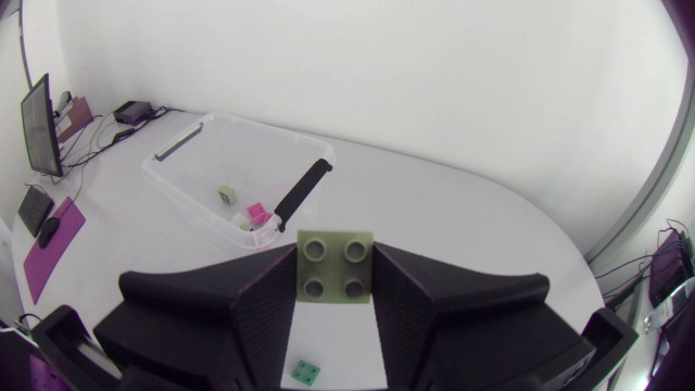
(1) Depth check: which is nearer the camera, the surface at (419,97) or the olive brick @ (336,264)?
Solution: olive brick @ (336,264)
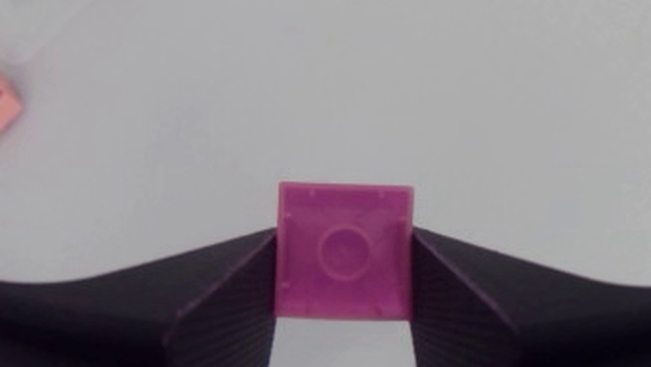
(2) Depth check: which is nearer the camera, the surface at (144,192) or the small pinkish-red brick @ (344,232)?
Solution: small pinkish-red brick @ (344,232)
